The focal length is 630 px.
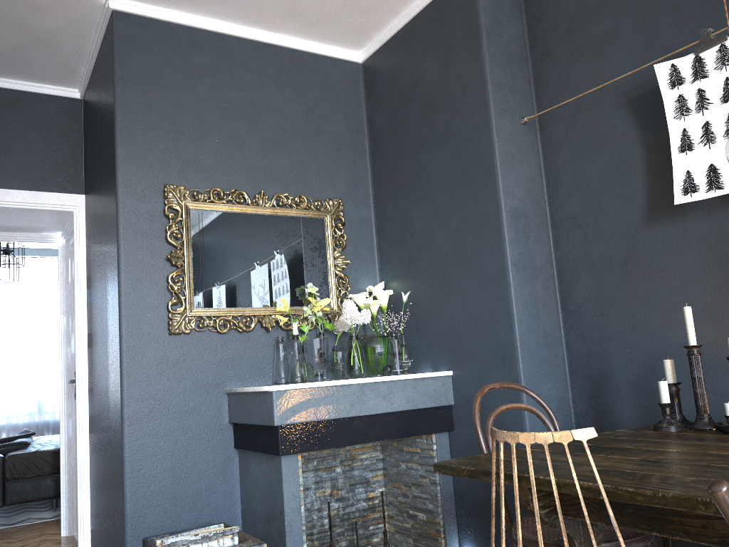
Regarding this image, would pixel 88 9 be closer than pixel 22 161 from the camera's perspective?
Yes

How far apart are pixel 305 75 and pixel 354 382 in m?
1.94

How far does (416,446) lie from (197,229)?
1.61m

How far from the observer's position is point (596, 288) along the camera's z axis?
112 inches

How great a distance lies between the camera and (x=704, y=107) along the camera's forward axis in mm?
2322

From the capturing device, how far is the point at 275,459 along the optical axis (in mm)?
2811

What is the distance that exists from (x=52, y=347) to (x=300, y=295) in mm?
5714

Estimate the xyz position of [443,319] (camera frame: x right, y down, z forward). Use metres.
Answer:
(0.41, 0.19, 3.31)

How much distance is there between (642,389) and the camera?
2.64 meters

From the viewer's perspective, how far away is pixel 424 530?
3249 mm

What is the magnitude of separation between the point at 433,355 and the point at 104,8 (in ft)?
8.24

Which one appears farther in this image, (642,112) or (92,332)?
(92,332)

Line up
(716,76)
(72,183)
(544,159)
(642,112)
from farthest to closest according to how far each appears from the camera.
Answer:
(72,183)
(544,159)
(642,112)
(716,76)

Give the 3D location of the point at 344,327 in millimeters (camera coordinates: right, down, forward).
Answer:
(-113, 243, 3508)

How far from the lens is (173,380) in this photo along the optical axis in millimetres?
3116

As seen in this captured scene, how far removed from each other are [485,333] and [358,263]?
1.04 metres

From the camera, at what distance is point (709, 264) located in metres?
2.40

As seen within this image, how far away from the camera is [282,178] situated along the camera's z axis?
11.8ft

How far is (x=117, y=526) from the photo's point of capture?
306 cm

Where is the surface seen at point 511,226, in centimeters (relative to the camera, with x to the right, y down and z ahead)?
(68, -27, 294)

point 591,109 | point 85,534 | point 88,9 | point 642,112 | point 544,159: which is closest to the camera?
point 642,112

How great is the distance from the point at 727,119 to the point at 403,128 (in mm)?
1774

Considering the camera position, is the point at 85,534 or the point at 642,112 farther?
the point at 85,534
